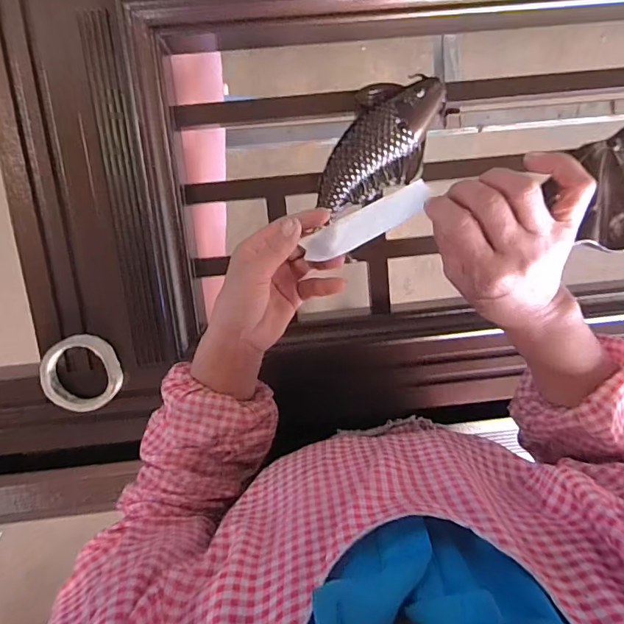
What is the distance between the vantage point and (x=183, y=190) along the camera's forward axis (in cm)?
54.9

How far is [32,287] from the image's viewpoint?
0.54 meters

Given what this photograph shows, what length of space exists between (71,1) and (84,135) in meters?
0.14

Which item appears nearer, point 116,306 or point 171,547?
point 171,547

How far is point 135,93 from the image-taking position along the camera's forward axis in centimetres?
50.8

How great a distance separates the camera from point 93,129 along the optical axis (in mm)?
521

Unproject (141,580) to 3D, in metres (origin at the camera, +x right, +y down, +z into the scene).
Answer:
(-0.102, 0.161, 0.270)

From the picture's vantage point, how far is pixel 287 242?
1.208 ft

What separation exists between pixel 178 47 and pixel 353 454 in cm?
59.3

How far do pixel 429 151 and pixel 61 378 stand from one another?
3.644 ft

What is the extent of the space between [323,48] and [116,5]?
844 millimetres

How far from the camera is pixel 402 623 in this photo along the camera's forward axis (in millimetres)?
211

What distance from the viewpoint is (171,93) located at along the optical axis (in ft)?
1.79

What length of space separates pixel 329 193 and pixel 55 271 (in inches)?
13.64

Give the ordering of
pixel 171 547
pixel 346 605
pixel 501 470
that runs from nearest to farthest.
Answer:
pixel 346 605 < pixel 171 547 < pixel 501 470

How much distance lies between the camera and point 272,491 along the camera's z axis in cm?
36.1

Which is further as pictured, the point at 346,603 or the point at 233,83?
the point at 233,83

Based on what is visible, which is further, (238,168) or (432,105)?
(238,168)

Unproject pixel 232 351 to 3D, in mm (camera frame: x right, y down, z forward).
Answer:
(-70, 35, 395)

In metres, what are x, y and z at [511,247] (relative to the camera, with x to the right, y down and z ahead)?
(0.132, -0.043, 0.298)

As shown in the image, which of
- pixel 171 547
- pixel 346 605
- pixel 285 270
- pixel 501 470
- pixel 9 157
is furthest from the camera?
pixel 9 157

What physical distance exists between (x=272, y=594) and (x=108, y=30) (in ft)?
1.86

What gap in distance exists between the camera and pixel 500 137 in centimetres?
120.6
